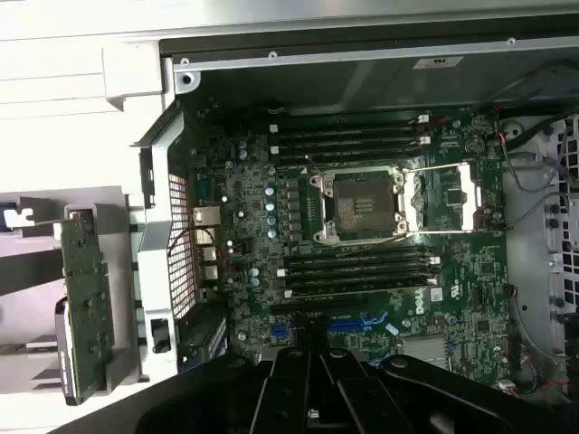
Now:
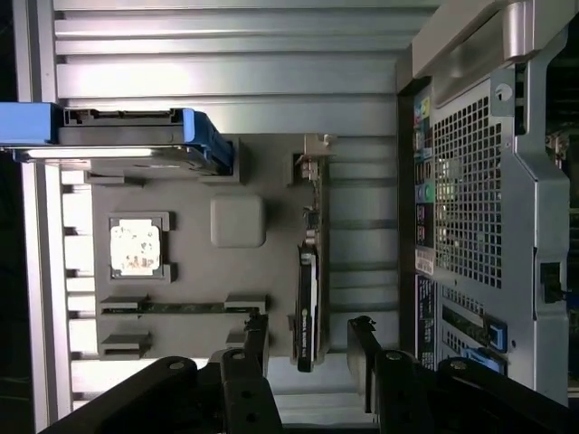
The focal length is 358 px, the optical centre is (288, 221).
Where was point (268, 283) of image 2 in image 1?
hidden
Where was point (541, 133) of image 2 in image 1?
[167, 205]
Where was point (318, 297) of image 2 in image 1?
[75, 340]
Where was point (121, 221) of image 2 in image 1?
out of view
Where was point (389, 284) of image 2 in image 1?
hidden
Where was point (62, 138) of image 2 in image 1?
out of view
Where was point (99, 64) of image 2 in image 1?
out of view
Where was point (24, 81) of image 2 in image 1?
out of view
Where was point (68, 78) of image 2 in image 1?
out of view
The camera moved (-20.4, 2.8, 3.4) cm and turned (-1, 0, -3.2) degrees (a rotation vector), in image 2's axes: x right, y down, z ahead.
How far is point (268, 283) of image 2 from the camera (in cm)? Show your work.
In image 1: hidden, so can't triangulate
Depth ≈ 33.3 cm
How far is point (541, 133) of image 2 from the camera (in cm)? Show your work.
In image 1: (167, 205)
Lens distortion: small
With the camera's turn undone = (167, 205) rotated by (1, 0, 3.2) degrees = (168, 192)
Disparity in x = 168 - 541 = -373 px
Pixels from centre = 168 - 288 = -120 px
Depth = (focal length * move right - pixels from centre * move ahead) / disparity = (358 * (-20.4) - (-120) * 3.4) / (-373) = (-7303.2 - (-408)) / (-373) = -6895.2 / (-373) = 18.5 cm
